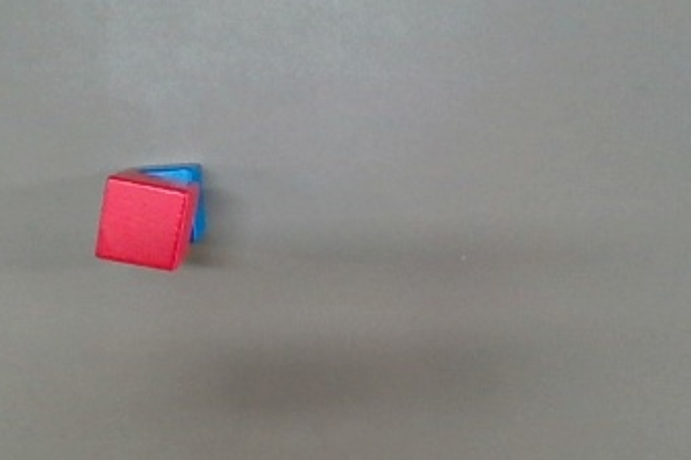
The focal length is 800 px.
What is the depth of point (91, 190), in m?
0.561
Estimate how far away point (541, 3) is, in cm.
54.1
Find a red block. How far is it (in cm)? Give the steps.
Location: (145, 221)
Opposite edges: (99, 213), (190, 228)
Size in pixels = sqrt((190 - 99)^2 + (228 - 213)^2) = 92 px
Real size ≈ 5.3 cm
Distance from the camera = focal length * real size / size in pixels = 800 * 5.3 / 92 = 46.1 cm
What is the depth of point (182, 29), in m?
0.544
